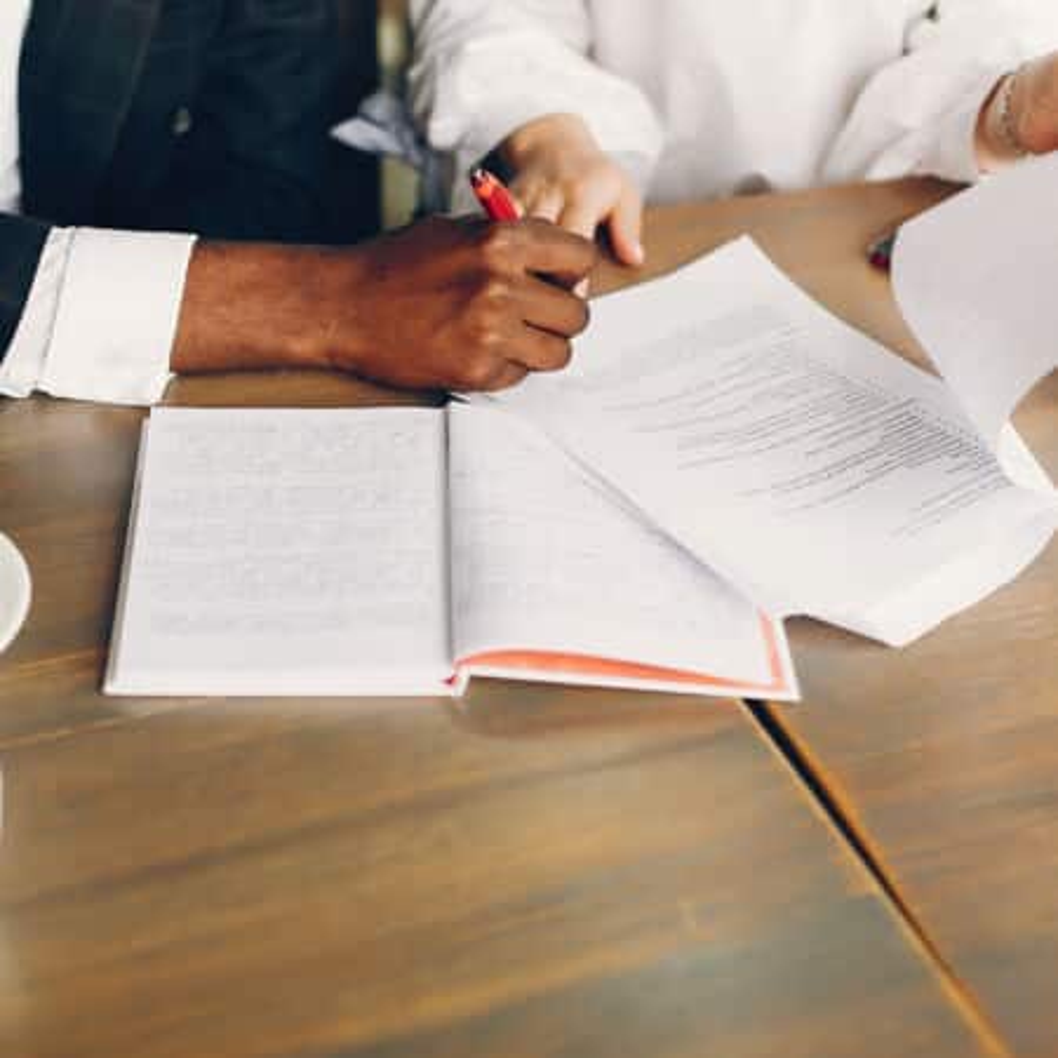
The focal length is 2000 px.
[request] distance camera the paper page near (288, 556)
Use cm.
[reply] 87.6
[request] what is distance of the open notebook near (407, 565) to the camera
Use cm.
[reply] 87.2
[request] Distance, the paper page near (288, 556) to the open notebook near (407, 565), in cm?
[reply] 5.3
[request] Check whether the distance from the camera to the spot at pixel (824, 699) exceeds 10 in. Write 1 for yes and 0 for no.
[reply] 1
